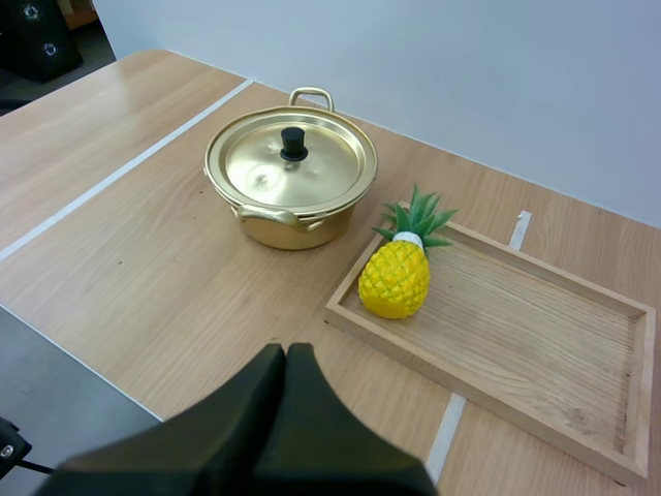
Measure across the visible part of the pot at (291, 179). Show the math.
True size ~ 16.5 cm
Opposite edges: (259, 111), (338, 235)
Size in the image = sqrt((338 - 259)**2 + (235 - 111)**2) = 147 px
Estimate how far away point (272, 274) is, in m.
0.401
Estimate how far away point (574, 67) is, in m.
0.400
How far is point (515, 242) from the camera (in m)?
0.442
